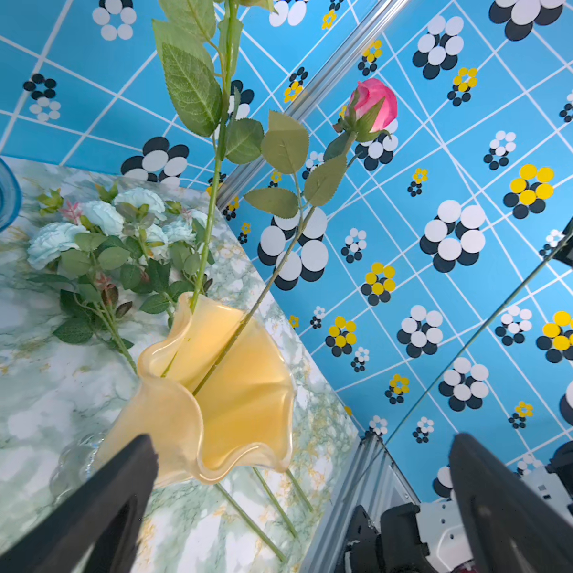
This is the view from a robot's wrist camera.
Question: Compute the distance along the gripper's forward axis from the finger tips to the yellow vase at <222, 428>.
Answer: 5.6 inches

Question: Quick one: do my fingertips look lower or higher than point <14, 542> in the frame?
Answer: higher

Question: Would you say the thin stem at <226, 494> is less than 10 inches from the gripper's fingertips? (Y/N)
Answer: N

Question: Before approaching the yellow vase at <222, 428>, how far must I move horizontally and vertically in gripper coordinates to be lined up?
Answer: 2.7 inches left, 6.8 inches down

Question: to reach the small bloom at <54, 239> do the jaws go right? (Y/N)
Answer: N

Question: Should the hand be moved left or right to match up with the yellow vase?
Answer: left

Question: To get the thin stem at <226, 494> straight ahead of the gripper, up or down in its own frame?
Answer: down

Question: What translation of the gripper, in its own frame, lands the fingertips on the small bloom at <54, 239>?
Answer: 12.2 inches left, 2.6 inches down, 12.5 inches forward

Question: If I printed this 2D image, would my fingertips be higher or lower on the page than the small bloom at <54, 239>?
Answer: lower

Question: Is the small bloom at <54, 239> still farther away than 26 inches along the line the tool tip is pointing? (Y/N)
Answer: N

